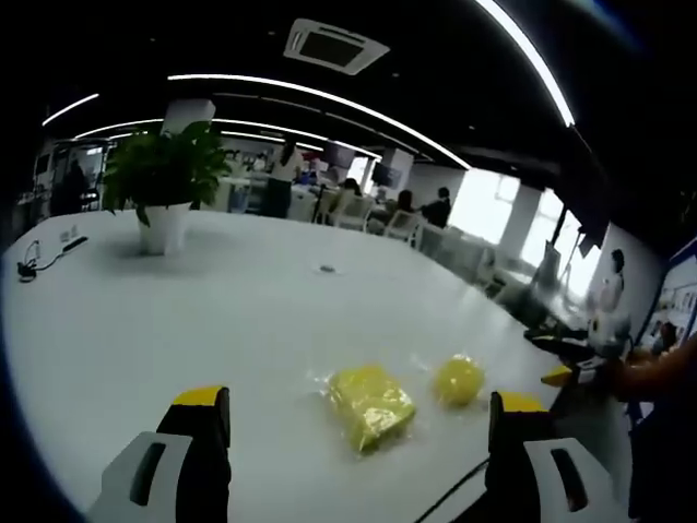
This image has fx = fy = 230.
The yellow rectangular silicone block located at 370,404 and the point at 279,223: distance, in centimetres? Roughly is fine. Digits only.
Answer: 92
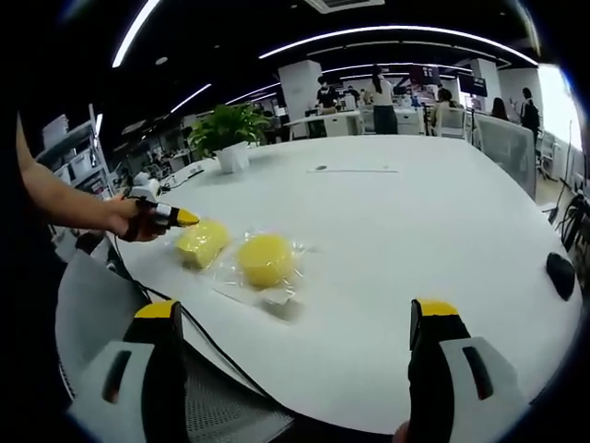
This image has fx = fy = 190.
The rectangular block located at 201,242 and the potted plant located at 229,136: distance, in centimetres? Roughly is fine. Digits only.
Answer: 59
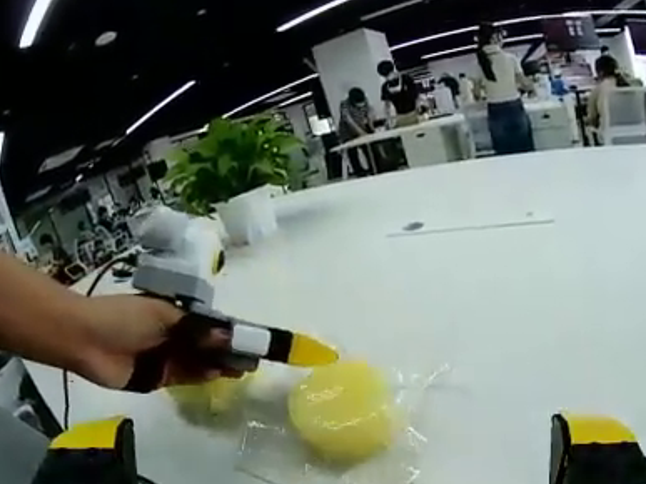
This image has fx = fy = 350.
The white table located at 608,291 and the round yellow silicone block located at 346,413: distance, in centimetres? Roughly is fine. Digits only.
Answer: 30
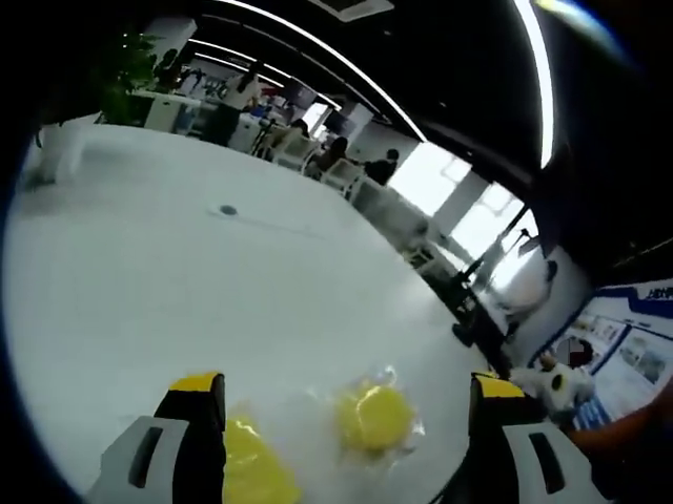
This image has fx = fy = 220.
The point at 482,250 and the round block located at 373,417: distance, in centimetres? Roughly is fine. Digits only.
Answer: 463
